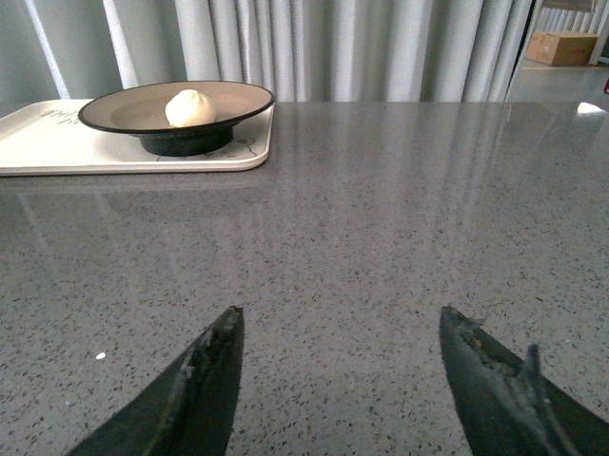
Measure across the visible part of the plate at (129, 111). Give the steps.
Real span ~ 17.6 cm
Edge pixels: (86, 125), (257, 113)
Span in pixels = sqrt((257 - 86)**2 + (125 - 113)**2) = 171 px
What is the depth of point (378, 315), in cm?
22.9
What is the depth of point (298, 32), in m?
0.591
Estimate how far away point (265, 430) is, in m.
0.169
